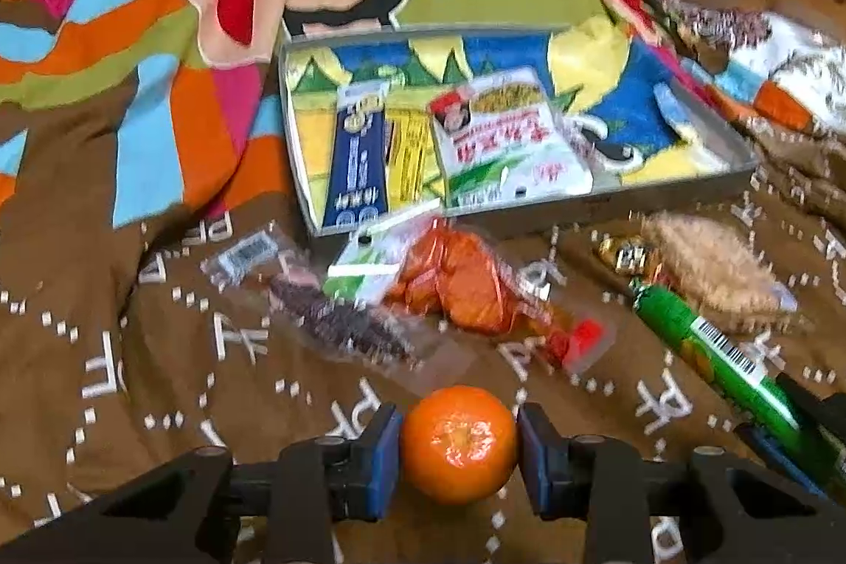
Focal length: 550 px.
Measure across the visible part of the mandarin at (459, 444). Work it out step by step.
Physical span ≈ 3.2 cm
Edge pixels: (459, 385), (459, 505)
Span in the image = 505 − 385 = 120 px
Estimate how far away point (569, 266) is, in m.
0.33
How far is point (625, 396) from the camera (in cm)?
25.2
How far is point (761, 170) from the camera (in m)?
0.42
